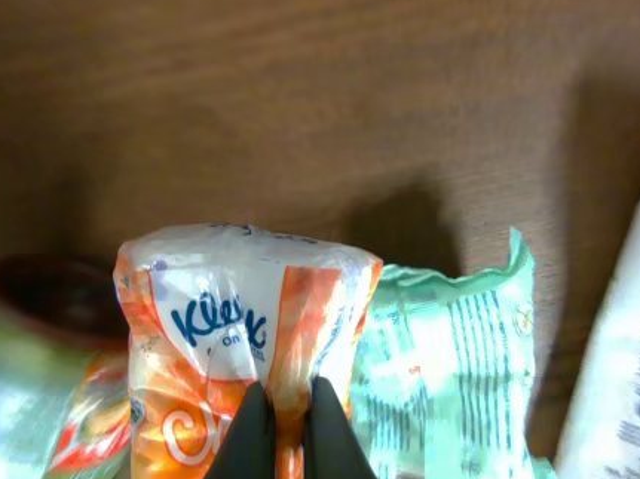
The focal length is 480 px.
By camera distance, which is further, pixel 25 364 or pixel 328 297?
pixel 25 364

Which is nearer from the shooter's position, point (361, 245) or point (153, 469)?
point (153, 469)

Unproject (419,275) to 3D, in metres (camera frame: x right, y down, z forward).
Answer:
(0.034, 0.012, 0.168)

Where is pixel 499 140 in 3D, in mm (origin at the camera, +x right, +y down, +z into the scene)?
(71, -40, 195)

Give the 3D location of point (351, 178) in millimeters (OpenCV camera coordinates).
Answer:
(12, -24, 193)

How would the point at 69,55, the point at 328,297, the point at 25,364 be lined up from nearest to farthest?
the point at 328,297
the point at 25,364
the point at 69,55

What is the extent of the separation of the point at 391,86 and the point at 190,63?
0.077 metres

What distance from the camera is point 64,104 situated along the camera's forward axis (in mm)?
176

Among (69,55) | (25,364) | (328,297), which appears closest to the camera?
(328,297)

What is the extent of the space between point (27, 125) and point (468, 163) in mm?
172

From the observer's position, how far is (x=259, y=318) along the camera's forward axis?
0.094 m

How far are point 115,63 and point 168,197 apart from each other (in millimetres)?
54

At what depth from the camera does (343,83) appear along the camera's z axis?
0.185m

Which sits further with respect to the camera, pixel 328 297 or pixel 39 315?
pixel 39 315

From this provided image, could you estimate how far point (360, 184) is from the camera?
0.635 ft

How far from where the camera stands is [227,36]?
17.7 cm

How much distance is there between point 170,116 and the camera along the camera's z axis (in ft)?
0.592

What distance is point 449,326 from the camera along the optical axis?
162 mm

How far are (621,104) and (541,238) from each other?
0.200ft

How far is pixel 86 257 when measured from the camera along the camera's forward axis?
0.618 feet

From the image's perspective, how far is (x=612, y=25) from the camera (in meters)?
0.191

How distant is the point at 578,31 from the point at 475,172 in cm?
6.6

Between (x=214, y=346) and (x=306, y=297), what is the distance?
0.022 m
